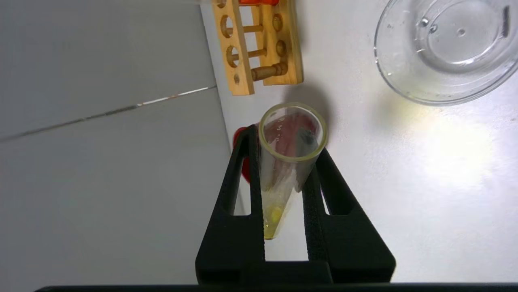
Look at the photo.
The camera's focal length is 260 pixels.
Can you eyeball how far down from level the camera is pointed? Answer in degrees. 33
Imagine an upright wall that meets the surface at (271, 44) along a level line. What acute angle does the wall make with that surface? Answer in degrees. 88
